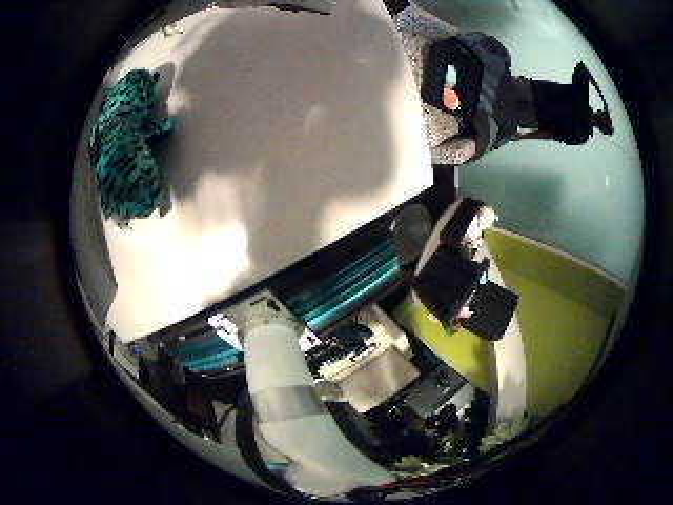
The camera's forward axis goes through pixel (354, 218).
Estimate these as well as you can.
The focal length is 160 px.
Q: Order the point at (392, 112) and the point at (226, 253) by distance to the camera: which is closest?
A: point at (226, 253)
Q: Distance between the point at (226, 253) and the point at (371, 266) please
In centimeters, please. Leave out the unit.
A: 24.6
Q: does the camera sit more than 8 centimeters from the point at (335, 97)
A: Yes.
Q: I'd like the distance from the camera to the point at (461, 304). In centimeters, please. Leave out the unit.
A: 56.3
